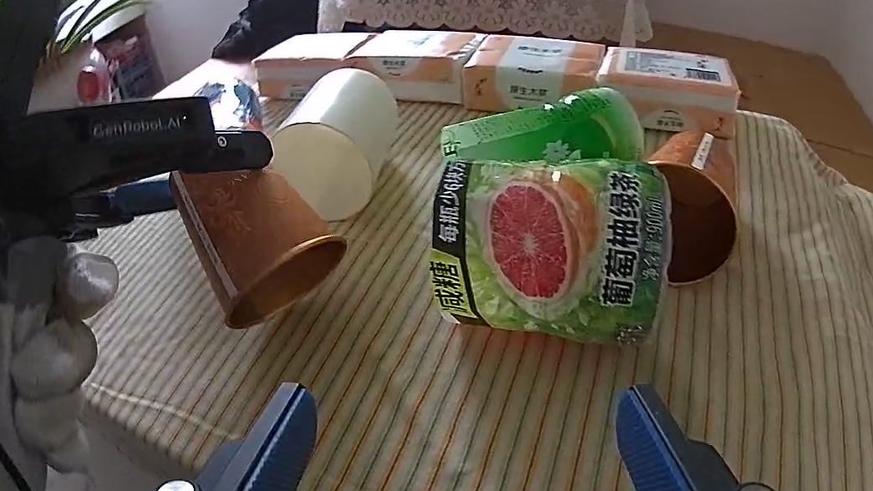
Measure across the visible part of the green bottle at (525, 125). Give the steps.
Actual size ≈ 11.9 cm
Edge pixels: (443, 128), (639, 123)
Size in the image = √((639 − 443)² + (128 − 123)²) = 196 px
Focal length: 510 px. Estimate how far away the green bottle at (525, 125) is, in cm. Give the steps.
Distance = focal length × actual size / size in the image = 510 × 11.9 / 196 = 31.0 cm
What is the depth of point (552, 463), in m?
0.203
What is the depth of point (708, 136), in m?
0.288
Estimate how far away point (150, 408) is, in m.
0.226
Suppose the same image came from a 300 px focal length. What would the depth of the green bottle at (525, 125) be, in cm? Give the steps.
Distance = focal length × actual size / size in the image = 300 × 11.9 / 196 = 18.2 cm
